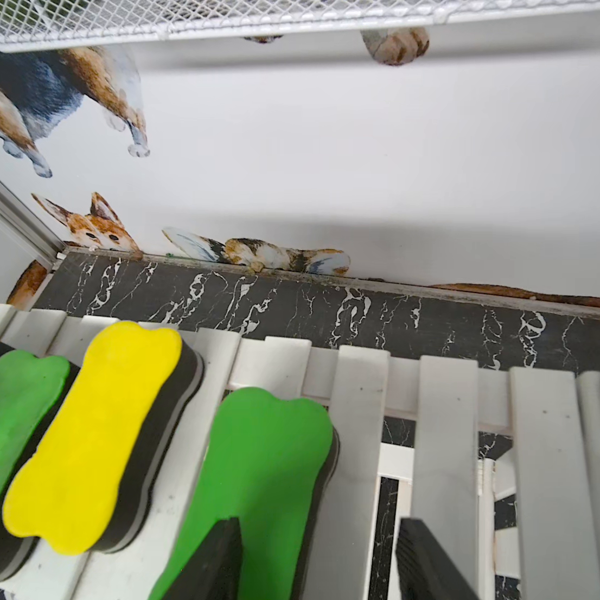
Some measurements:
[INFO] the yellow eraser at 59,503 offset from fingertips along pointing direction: 0.6 in.
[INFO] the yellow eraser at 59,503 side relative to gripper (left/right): Left.
